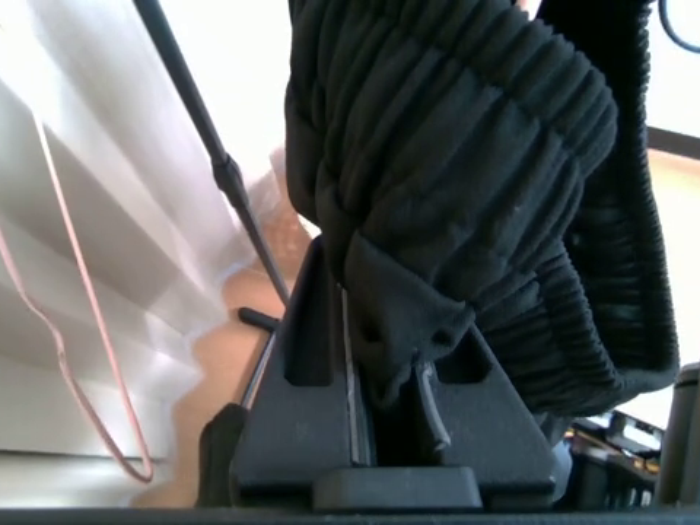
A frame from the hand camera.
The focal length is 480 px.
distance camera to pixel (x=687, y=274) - 54.0 in.
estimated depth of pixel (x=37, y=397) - 31.5 in.
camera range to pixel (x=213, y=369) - 54.1 in.
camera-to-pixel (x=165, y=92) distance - 33.5 in.
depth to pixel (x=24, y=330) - 29.1 in.
